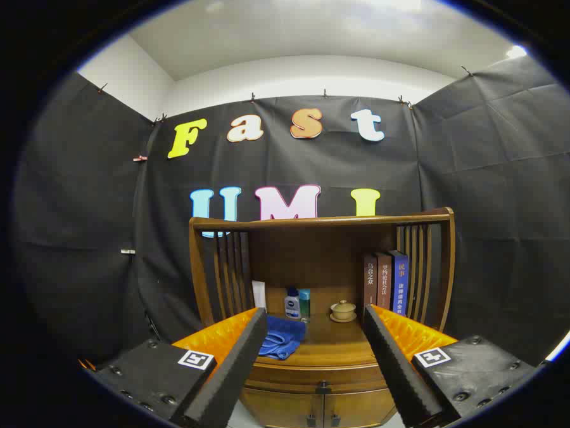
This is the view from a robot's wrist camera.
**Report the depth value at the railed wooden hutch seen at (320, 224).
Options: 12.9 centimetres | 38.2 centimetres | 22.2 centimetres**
38.2 centimetres

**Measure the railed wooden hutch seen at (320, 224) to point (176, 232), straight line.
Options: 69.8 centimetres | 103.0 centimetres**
103.0 centimetres

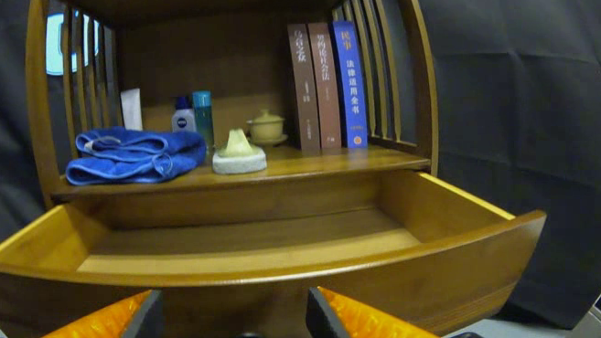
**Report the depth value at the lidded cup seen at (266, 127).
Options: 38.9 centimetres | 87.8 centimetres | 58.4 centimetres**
58.4 centimetres

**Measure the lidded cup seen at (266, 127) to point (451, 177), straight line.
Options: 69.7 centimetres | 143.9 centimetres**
69.7 centimetres

